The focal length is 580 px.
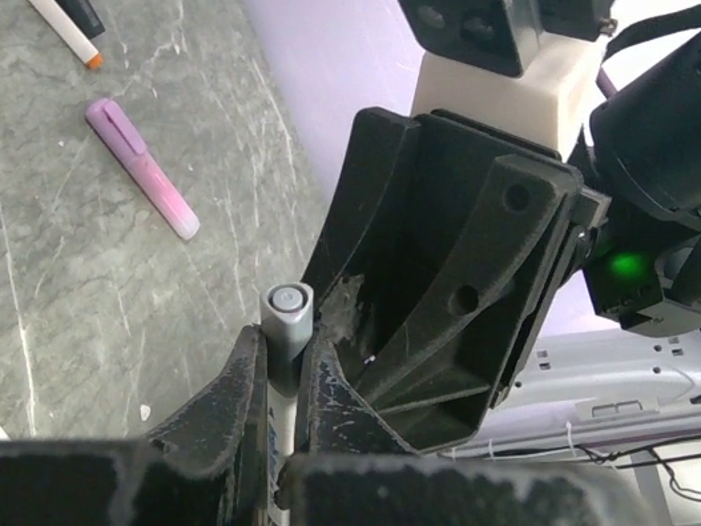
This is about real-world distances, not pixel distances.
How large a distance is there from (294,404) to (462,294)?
0.07 metres

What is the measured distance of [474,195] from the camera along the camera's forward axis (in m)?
0.18

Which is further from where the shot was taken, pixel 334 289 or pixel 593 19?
pixel 334 289

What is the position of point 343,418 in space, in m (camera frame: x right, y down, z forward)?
(-0.001, 0.024, 0.088)

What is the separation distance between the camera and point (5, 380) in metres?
0.28

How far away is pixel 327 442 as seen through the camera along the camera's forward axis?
7.8 cm

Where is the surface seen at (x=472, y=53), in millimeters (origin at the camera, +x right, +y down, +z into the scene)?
(36, -61, 172)

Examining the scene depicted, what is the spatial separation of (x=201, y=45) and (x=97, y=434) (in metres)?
0.40

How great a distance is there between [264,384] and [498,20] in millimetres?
114

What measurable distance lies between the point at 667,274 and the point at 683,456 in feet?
2.11

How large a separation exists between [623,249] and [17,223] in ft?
1.05

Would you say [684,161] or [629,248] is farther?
[629,248]

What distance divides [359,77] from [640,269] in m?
0.54

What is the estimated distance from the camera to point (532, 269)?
17.7 cm

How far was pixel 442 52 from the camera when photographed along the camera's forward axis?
0.18 metres

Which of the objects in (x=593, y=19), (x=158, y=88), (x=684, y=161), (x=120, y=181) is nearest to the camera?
(x=593, y=19)

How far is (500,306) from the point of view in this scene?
18.7cm

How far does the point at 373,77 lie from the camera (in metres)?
0.74

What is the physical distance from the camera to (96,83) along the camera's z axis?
1.342ft

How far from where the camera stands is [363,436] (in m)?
0.08

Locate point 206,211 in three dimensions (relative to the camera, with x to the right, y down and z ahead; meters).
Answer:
(-0.124, -0.045, 0.490)

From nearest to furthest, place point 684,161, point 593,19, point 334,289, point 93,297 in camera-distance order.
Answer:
point 593,19 → point 334,289 → point 684,161 → point 93,297

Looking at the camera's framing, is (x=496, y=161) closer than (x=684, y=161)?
Yes
